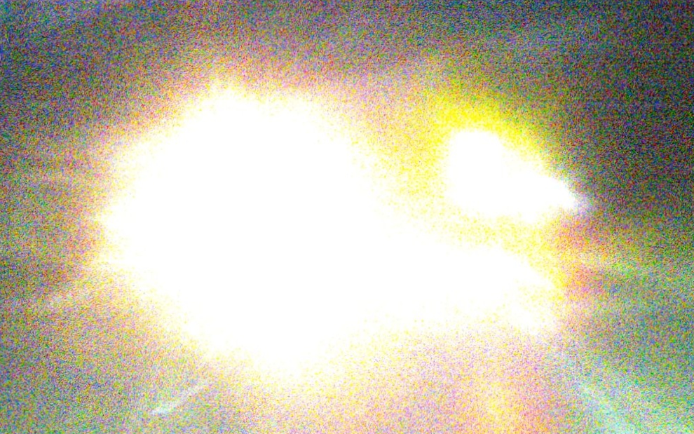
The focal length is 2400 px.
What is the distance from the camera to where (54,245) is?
238ft

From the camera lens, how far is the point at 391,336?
2557 cm

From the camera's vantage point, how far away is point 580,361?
83.4ft

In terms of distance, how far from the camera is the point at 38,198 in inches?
2857

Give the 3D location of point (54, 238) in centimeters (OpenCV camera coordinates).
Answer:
(-878, 62, 7254)

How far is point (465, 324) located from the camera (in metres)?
25.5

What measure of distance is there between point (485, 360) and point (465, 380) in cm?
31

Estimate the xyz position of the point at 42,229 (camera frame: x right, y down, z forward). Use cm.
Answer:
(-912, 39, 7252)

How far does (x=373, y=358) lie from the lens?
25.4 meters

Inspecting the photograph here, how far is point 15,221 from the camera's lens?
7253 centimetres

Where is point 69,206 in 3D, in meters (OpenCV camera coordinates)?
(-8.33, -0.31, 72.65)

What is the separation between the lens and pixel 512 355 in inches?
1001

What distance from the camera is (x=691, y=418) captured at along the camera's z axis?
17.1 meters
